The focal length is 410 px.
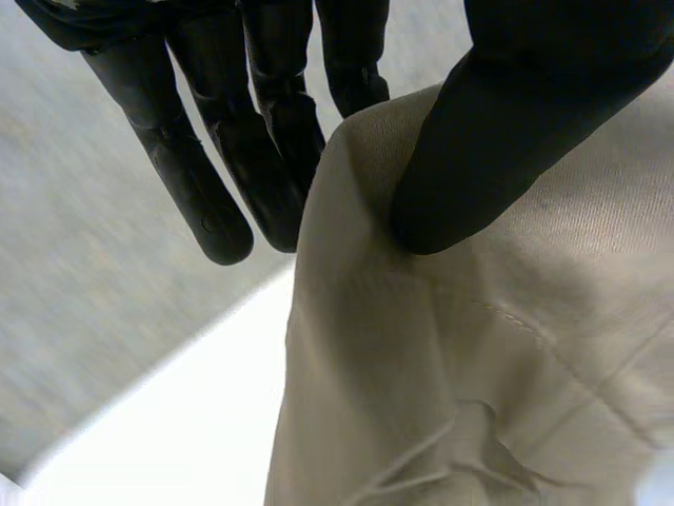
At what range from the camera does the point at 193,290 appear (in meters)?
0.654

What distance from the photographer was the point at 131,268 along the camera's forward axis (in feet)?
1.959

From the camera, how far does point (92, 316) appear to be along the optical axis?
586 millimetres

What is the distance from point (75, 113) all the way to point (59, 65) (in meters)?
0.054

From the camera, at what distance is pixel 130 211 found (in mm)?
577

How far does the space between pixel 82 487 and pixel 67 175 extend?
1.256 feet

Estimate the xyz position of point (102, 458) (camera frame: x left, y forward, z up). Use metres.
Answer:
(0.295, 0.513, -0.252)

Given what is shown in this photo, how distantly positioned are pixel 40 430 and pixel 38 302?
196 millimetres

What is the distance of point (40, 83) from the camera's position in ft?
1.601

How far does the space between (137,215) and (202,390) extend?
26.1 cm

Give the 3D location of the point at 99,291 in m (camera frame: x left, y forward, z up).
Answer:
(0.338, 0.583, -0.050)

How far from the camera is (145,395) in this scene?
58.6 centimetres

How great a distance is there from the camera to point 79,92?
0.510 metres

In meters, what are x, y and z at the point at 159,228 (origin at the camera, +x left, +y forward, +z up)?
(0.261, 0.603, 0.041)

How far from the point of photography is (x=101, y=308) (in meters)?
0.590

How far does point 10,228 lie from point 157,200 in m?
0.176

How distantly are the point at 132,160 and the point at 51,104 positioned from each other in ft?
0.352

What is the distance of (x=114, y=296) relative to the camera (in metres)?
0.595
